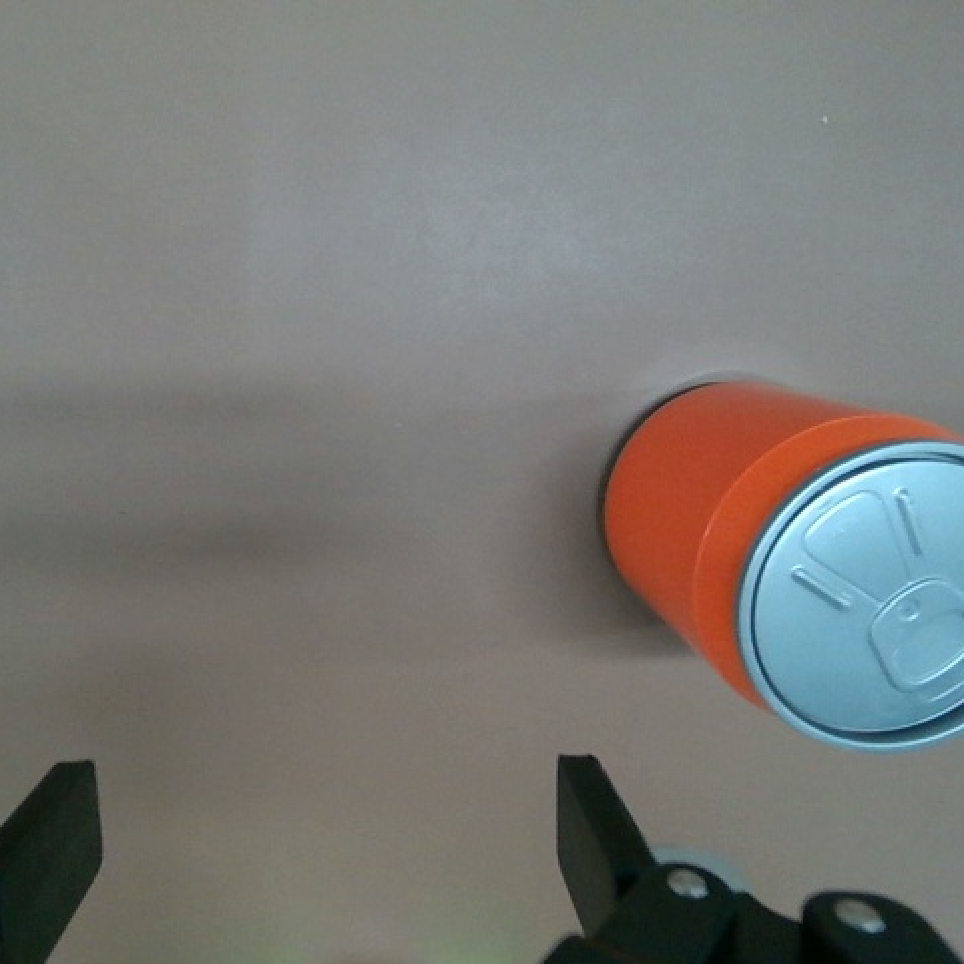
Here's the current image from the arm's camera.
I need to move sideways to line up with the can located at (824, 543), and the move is 23.1 cm to the right.
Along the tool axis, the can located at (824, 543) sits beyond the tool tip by 21.5 cm.
